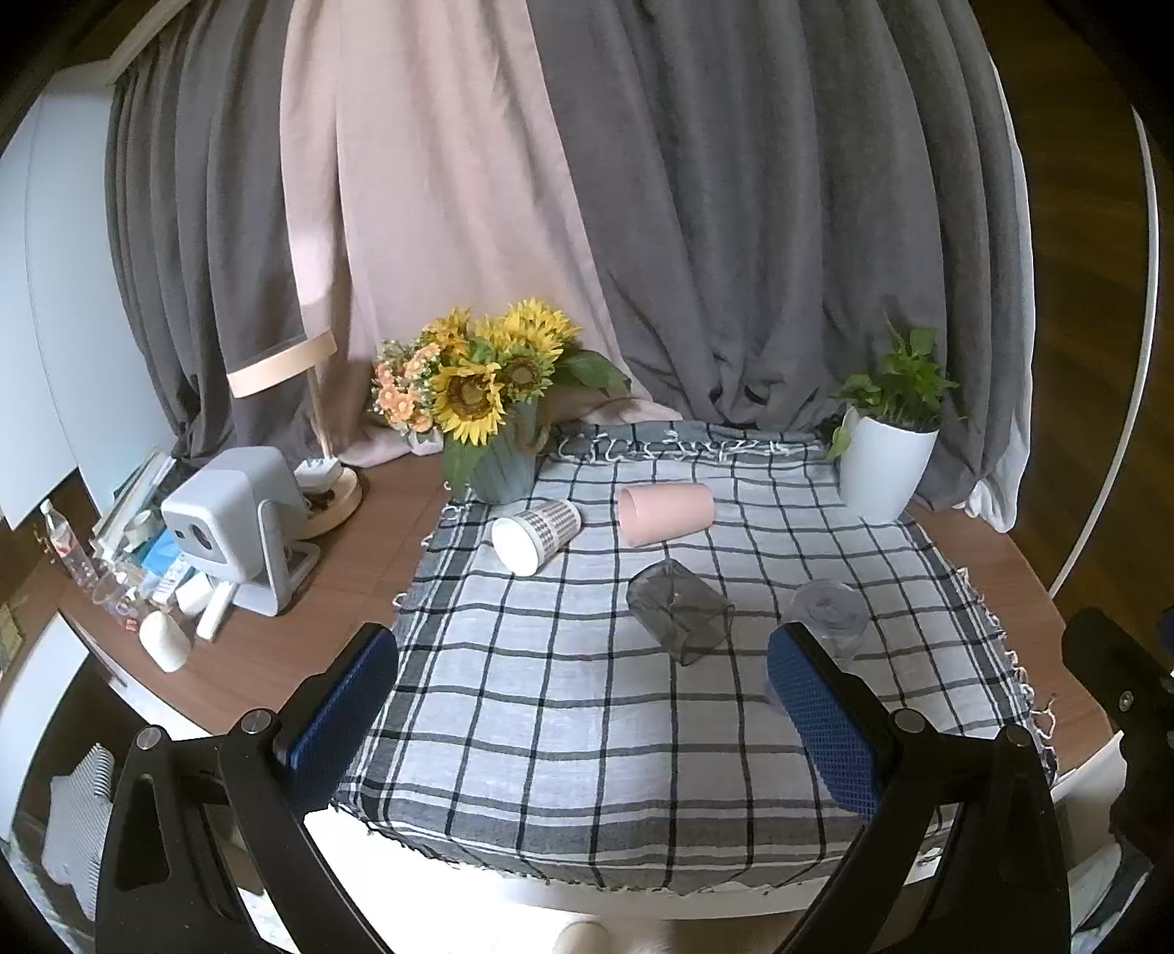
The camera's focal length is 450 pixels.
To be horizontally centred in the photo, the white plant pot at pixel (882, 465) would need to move left.
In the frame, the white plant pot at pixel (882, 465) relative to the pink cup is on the right.
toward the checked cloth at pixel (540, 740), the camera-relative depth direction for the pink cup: closer
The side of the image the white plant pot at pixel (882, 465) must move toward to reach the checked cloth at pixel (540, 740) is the left.
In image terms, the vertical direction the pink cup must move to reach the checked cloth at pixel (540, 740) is down.
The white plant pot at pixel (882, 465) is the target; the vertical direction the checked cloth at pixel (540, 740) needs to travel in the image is up.
